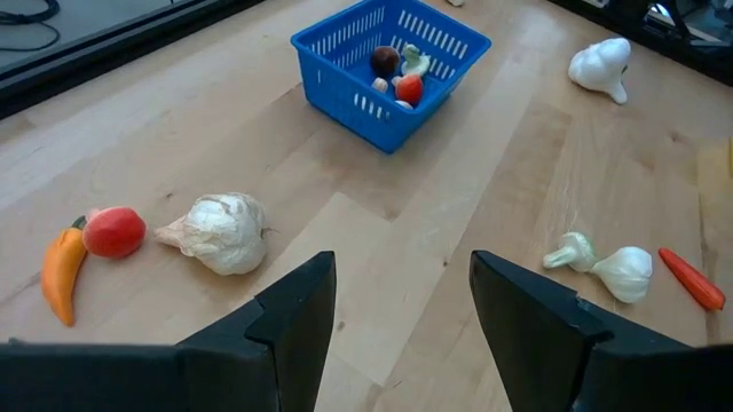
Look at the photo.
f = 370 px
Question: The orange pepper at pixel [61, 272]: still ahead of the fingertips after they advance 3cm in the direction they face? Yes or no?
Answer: Yes.

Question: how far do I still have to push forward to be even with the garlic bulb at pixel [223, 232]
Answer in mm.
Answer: 75mm.

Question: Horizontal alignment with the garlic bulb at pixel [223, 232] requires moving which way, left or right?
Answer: Left.

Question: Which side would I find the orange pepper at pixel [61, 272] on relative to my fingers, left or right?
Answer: Left.

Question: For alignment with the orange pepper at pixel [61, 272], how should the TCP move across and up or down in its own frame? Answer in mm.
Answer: Left: 167mm, then down: 39mm.

